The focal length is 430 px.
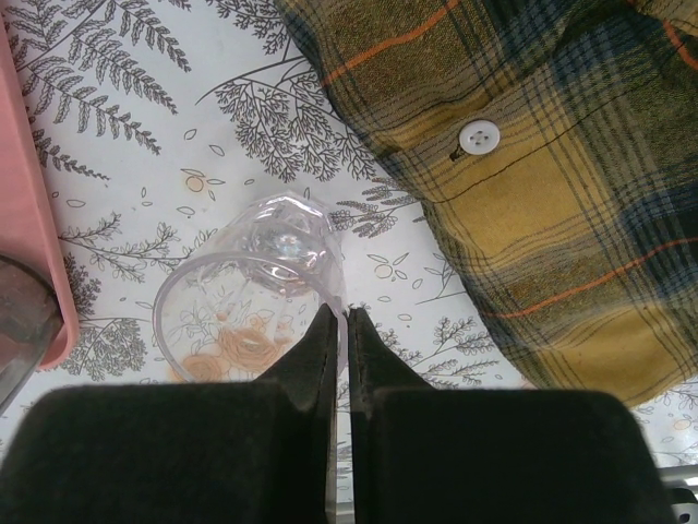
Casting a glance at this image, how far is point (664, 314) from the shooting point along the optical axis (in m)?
0.176

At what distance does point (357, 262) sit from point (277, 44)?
0.320 feet

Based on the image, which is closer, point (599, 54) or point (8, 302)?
point (599, 54)

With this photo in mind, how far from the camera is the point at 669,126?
0.134m

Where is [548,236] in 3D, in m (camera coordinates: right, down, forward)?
(0.071, -0.009, 0.155)

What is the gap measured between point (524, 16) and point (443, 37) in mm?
23

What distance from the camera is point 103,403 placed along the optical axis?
34 millimetres

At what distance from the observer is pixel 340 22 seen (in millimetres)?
128

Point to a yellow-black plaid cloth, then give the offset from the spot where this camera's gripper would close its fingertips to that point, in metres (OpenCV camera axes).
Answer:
(545,165), offset (0.066, -0.050, -0.009)

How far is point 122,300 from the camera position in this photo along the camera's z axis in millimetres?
222

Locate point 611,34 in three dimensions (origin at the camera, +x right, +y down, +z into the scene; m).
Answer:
(0.075, -0.065, 0.122)

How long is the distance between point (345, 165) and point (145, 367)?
0.166m

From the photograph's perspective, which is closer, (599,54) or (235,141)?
(599,54)

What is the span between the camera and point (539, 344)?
18.9cm

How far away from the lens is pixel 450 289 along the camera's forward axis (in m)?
0.208

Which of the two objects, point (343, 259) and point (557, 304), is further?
point (343, 259)

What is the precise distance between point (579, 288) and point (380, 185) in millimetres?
90

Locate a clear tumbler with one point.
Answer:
(244, 317)

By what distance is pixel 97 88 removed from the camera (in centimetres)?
17.0
